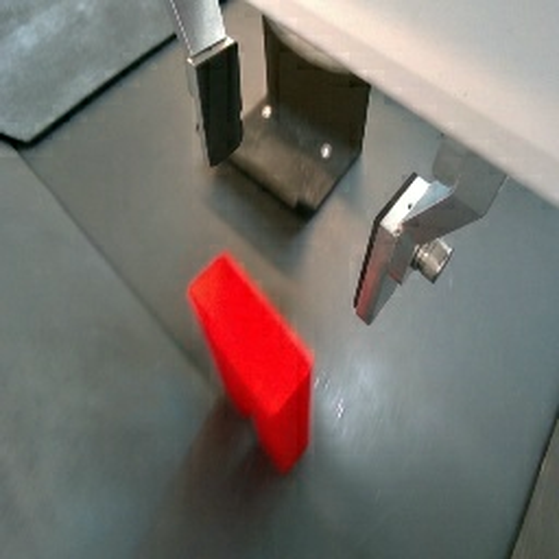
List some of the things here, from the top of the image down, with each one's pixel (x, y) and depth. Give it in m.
1. black metal bracket: [306, 132], 0.346 m
2. red block: [263, 365], 0.144 m

